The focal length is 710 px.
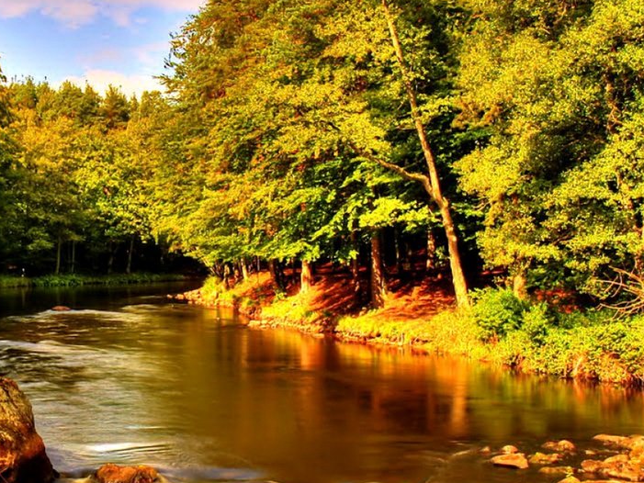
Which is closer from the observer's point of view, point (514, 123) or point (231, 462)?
point (231, 462)

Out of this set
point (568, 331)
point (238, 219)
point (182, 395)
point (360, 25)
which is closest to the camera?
point (182, 395)

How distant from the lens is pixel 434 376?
21589 mm

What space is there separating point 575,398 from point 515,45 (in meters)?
10.0

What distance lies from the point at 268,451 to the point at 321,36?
18972mm

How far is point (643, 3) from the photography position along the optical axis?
64.7 ft

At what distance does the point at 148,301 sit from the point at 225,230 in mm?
14447

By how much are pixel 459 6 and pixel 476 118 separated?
4.97 metres

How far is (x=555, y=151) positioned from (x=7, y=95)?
5660cm

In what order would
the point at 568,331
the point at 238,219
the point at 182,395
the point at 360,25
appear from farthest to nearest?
the point at 238,219 > the point at 360,25 > the point at 568,331 > the point at 182,395

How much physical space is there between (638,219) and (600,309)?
2.74 meters

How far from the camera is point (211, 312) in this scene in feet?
137

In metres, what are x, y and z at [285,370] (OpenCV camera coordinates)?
(-1.25, 4.08, 22.43)

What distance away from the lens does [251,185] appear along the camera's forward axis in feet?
106

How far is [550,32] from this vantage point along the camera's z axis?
22752 millimetres

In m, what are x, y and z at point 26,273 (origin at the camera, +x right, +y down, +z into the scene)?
(-28.79, 3.08, 65.60)

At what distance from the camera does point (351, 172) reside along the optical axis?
2919cm

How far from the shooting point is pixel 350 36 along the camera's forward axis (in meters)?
27.3

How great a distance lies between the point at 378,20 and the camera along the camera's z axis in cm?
2723

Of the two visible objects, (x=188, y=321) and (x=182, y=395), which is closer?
(x=182, y=395)

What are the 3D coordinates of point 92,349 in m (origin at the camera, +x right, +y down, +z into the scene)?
(-8.69, 4.07, 25.74)

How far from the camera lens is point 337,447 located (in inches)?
557

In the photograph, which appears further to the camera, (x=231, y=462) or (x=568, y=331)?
(x=568, y=331)
